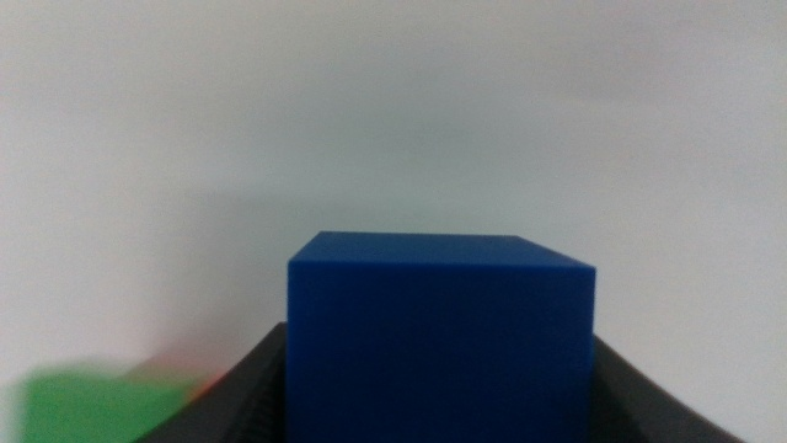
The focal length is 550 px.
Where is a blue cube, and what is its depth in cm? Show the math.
Position in the image: (440, 320)
Edges: (288, 337), (592, 337)
Span in the image = 592 - 288 = 304 px
Actual span ≈ 5.5 cm
Depth = focal length * actual span / span in the image = 550 * 5.5 / 304 = 10.0 cm
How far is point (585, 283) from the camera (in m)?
0.115
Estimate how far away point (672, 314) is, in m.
0.310
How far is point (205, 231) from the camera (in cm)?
29.7
